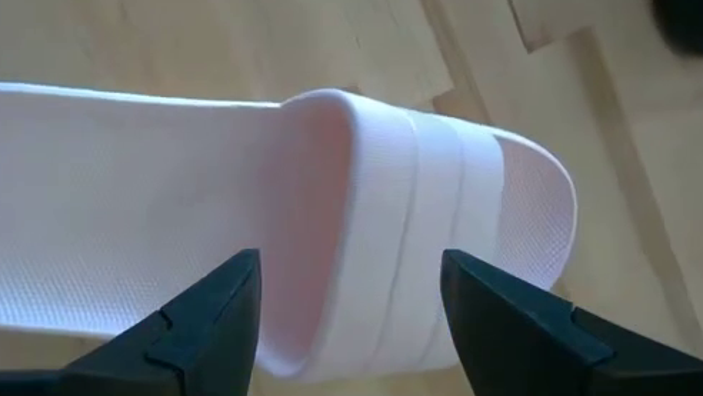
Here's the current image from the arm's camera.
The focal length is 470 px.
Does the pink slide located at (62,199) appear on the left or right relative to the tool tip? left
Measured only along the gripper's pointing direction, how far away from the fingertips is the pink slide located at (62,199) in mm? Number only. 44
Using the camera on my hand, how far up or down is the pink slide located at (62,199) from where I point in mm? 1 up
